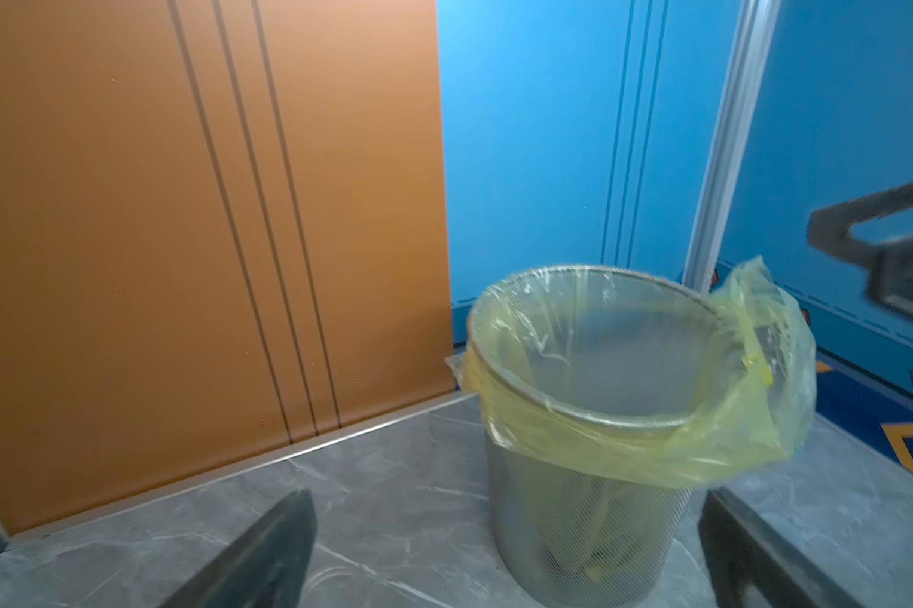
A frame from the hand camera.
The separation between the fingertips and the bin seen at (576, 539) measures 12.9 inches.
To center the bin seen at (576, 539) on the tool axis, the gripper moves 2.3 inches to the right and 10.8 inches down.
